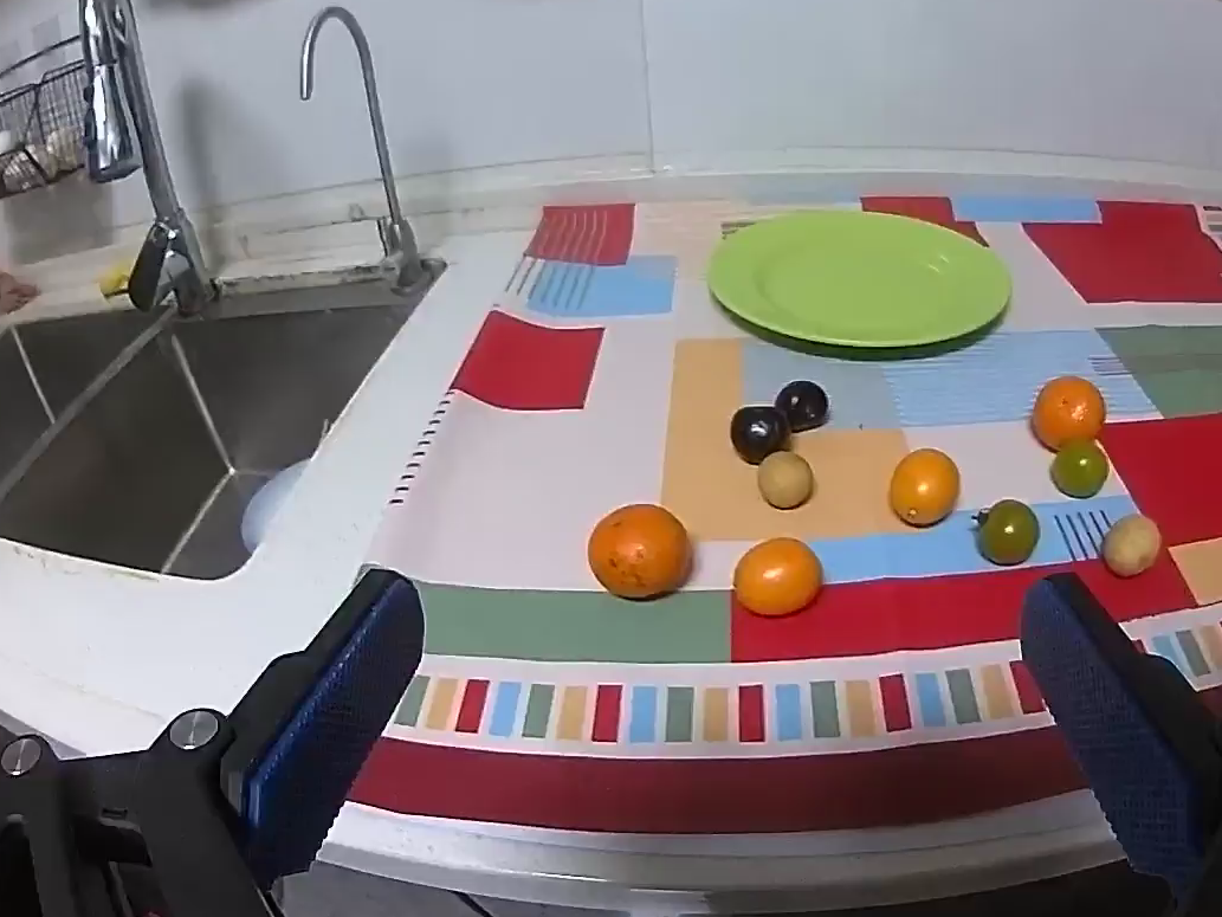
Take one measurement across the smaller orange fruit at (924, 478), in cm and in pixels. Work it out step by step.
Actual size: about 3.5 cm
Edges: (924, 449), (924, 525)
Size in the image = 525 - 449 = 76 px
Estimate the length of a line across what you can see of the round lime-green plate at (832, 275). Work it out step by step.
Actual size: about 21.7 cm
Edges: (708, 267), (1010, 291)
Size in the image = sqrt((1010 - 708)^2 + (291 - 267)^2) = 303 px
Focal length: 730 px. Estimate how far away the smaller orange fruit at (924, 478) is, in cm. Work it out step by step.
Distance = focal length * actual size / size in the image = 730 * 3.5 / 76 = 33.6 cm
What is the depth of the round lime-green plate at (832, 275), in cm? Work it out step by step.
Distance = focal length * actual size / size in the image = 730 * 21.7 / 303 = 52.3 cm
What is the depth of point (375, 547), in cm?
30.8
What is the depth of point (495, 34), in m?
0.582
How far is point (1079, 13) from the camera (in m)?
0.559
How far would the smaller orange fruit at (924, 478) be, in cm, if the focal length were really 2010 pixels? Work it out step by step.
Distance = focal length * actual size / size in the image = 2010 * 3.5 / 76 = 92.6 cm
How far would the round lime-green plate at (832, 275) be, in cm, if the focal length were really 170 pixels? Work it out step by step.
Distance = focal length * actual size / size in the image = 170 * 21.7 / 303 = 12.2 cm
